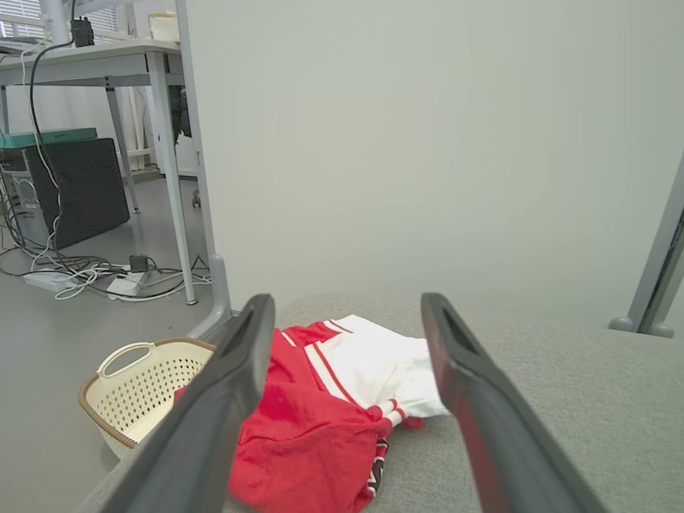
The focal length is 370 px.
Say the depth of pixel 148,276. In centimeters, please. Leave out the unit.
150.6
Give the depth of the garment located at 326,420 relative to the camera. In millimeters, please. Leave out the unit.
232
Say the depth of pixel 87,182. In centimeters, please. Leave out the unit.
188.0
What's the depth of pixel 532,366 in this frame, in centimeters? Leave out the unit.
35.4
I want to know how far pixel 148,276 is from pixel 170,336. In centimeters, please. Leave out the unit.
48.3
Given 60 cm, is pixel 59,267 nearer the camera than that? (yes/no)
No.
